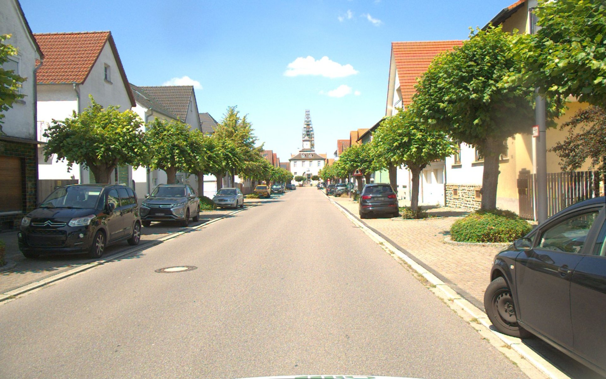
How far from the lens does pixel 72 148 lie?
52.4 feet

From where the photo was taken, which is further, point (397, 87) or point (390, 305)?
point (397, 87)

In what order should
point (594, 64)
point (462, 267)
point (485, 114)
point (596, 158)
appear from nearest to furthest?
point (594, 64) < point (462, 267) < point (485, 114) < point (596, 158)

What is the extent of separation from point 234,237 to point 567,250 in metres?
12.1

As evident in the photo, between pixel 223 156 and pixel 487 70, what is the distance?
96.9ft

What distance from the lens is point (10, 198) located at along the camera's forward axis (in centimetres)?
1781

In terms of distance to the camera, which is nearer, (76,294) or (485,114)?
(76,294)

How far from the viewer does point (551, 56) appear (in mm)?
6724

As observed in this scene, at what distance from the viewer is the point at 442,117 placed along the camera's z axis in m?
13.3

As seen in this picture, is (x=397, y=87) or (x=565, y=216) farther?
(x=397, y=87)

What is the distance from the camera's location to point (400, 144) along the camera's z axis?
2108 centimetres

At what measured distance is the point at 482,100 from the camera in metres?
11.5

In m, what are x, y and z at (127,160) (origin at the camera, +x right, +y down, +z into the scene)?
(-6.18, -0.83, 17.44)

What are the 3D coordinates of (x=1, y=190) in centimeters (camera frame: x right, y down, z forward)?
(-1043, 14, 1734)

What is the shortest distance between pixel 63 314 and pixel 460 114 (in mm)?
9656

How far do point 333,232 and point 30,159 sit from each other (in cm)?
1161

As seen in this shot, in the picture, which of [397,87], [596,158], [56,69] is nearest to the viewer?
[596,158]

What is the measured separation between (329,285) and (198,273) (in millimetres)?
2505

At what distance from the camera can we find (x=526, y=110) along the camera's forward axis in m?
11.9

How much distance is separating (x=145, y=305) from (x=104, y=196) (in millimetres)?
6677

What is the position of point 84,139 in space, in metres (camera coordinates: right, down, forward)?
(-7.11, -1.43, 16.21)

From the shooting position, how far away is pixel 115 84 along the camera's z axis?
89.3ft

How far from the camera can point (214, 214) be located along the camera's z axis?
29.4m
